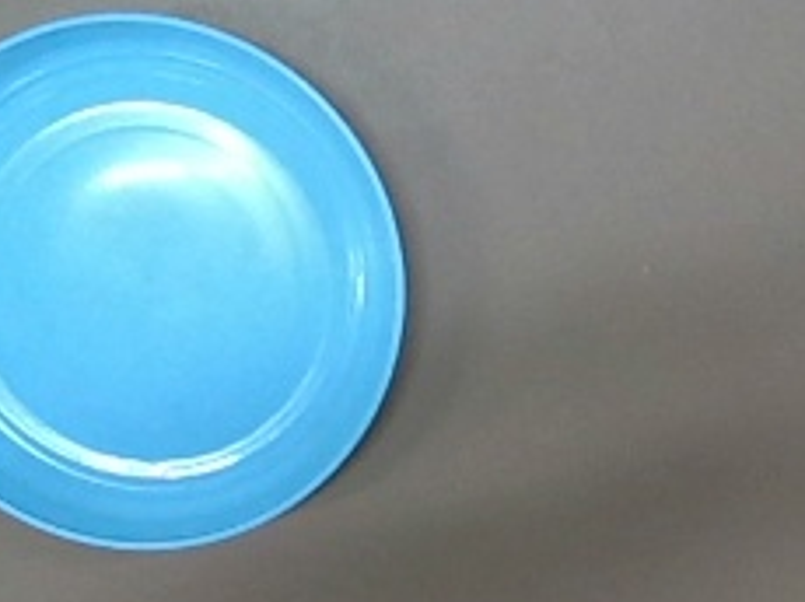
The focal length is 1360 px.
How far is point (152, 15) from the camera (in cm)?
47.9
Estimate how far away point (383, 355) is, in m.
0.51
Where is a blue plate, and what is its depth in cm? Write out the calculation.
Location: (134, 246)
Edge pixels: (134, 15), (134, 547)
Size in the image = 547 - 15 = 532 px
Physical size ≈ 19.9 cm
Depth = focal length * physical size / size in the image = 1360 * 19.9 / 532 = 50.9 cm
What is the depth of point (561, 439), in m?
0.53
